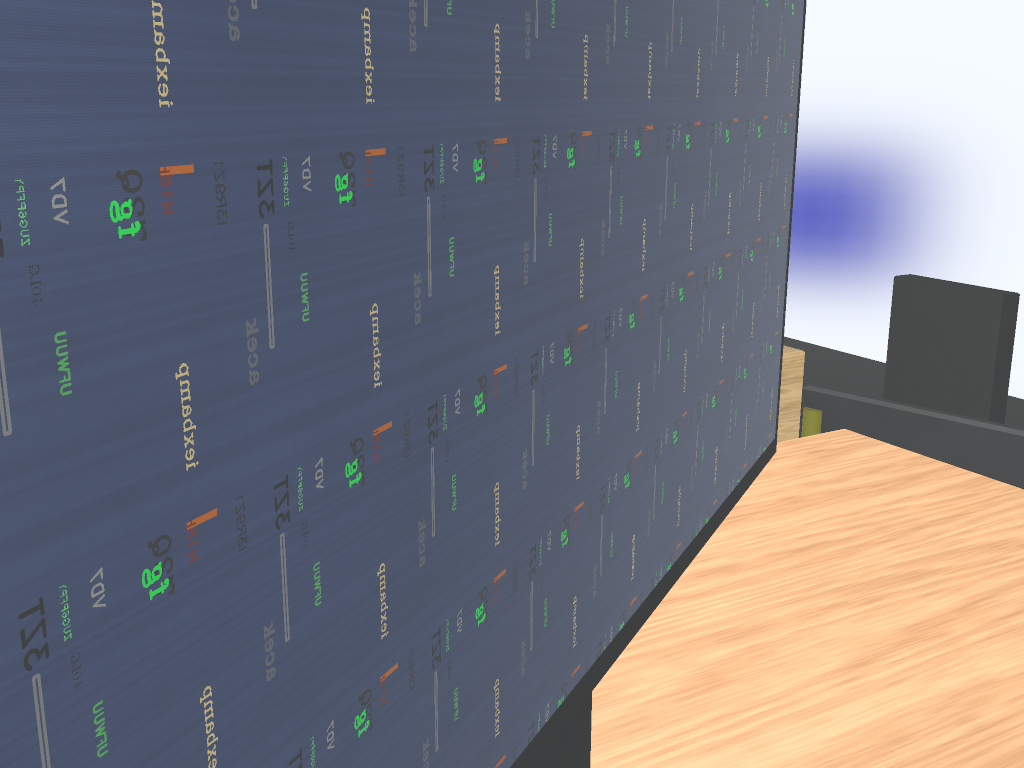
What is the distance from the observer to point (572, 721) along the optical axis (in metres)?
0.398

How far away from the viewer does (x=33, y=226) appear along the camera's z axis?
5.81 inches

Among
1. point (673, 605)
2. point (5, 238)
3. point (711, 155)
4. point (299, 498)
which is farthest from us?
point (673, 605)

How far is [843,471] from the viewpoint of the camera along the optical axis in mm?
1026

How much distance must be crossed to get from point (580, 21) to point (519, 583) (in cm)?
15.7

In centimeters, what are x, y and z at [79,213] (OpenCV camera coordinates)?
(-6.0, -2.4, 15.4)

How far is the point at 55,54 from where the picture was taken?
14.8 centimetres

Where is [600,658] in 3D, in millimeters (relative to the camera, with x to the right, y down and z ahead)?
(31, 95, 388)

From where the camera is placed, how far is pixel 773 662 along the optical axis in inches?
26.87

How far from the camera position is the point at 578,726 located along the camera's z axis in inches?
15.91

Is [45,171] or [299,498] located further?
[299,498]

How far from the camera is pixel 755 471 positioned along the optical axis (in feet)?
1.942

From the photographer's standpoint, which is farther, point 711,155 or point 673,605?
point 673,605

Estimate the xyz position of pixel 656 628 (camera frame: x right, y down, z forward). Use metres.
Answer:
(0.094, 0.159, 0.725)

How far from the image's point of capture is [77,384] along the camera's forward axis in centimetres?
15.7

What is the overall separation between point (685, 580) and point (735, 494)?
257 mm

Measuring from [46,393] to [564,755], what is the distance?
0.938 feet

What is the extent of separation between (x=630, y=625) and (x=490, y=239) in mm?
197

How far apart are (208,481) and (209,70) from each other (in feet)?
0.217

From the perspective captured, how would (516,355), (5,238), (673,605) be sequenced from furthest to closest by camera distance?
(673,605) → (516,355) → (5,238)

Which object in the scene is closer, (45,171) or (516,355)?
(45,171)

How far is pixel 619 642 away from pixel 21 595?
0.282 m

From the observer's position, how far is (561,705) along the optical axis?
1.171ft
